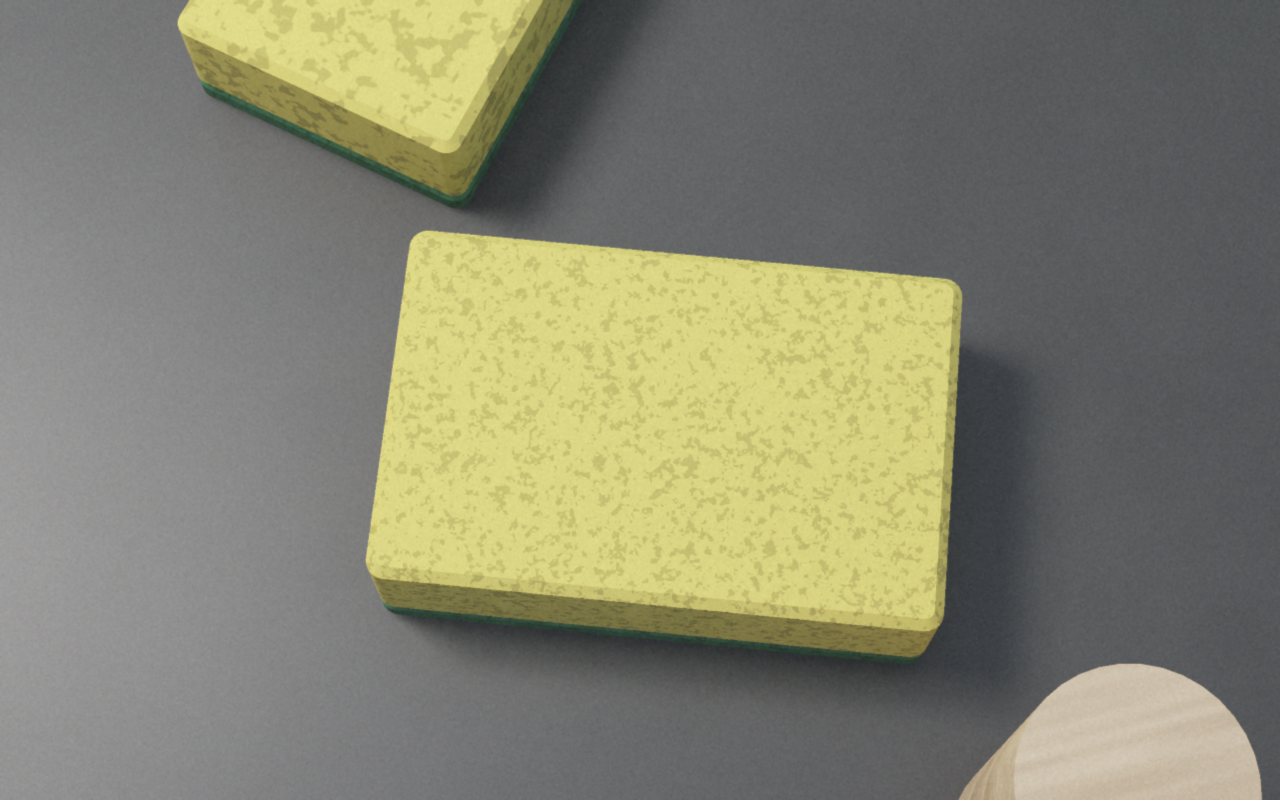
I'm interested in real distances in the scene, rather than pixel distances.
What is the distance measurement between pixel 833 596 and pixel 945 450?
37mm

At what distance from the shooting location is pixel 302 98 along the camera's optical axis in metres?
0.48

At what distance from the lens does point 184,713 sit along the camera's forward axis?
0.46 m

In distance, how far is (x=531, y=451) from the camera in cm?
44.5

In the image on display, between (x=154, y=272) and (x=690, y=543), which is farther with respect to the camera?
(x=154, y=272)

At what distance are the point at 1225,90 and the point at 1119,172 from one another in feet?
0.10

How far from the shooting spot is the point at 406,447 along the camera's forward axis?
445 mm

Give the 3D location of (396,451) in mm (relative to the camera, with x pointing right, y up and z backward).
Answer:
(-47, -10, -445)

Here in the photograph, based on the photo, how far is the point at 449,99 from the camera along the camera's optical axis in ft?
1.54

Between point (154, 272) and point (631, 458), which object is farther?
point (154, 272)

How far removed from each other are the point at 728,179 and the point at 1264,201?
0.12 m

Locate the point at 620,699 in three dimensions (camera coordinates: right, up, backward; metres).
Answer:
(-0.004, -0.061, -0.464)

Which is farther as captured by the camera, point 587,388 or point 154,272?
point 154,272

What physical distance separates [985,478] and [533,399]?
0.326ft

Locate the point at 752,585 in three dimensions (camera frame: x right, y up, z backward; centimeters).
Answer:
(2.1, -3.5, -43.7)

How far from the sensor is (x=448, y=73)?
1.549 feet

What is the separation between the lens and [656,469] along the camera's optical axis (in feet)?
1.46

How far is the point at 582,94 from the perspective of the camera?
50.6 cm

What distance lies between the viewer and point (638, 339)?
0.45 metres

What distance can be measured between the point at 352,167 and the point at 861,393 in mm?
128

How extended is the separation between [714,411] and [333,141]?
109 millimetres
